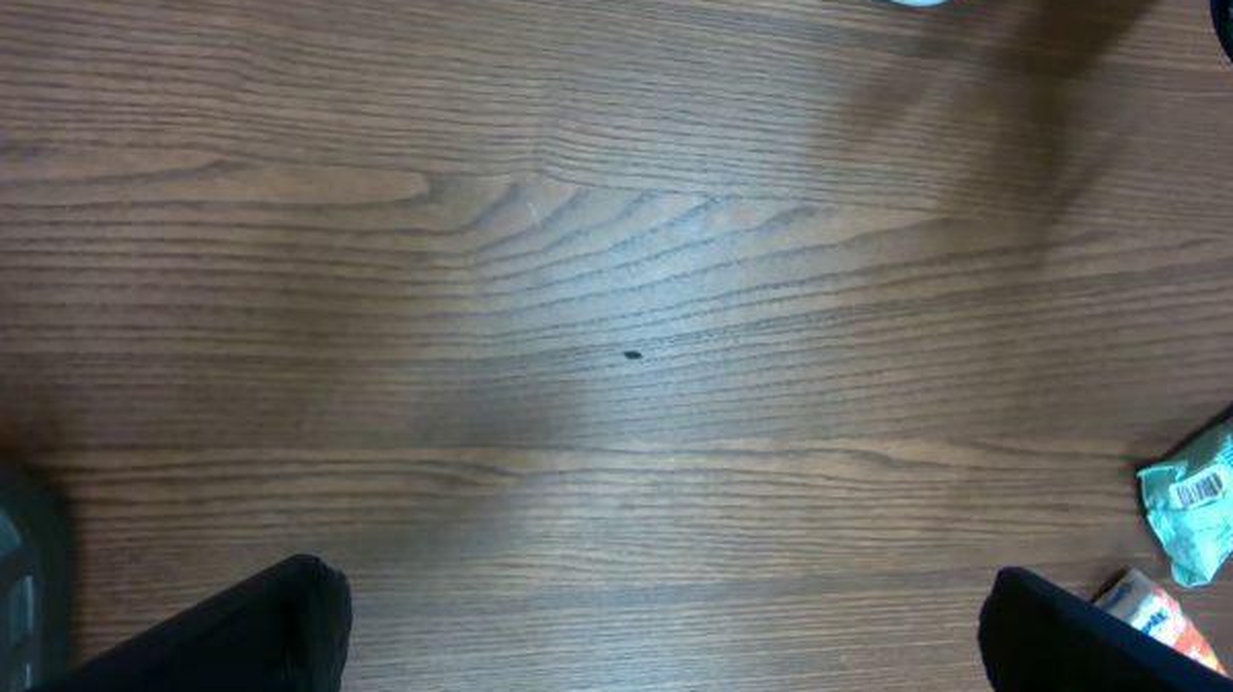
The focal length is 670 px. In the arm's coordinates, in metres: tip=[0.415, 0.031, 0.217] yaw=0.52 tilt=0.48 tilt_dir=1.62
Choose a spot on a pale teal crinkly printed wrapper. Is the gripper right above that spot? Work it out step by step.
Pale teal crinkly printed wrapper: at (1207, 485)
Where the gripper would land: (547, 415)
Offset right in the picture ≈ 0.368 m
Offset up in the picture ≈ -0.043 m
Picture right, in the arm's axes = (cos(yaw), sin(yaw)) = (cos(0.52), sin(0.52)) = (0.868, 0.497)
Picture up, in the arm's axes = (-sin(yaw), cos(yaw)) = (-0.497, 0.868)
Move = offset right × picture right + offset up × picture up = 0.368 × (0.868, 0.497) + (-0.043) × (-0.497, 0.868) = (0.341, 0.146) m
New position = tip + move = (0.415, 0.031) + (0.341, 0.146) = (0.756, 0.177) m
Length of the move = √(0.341² + 0.146²) = 0.371 m
Lined up (within 0.02 m)? 0.371 ≥ 0.02, so no
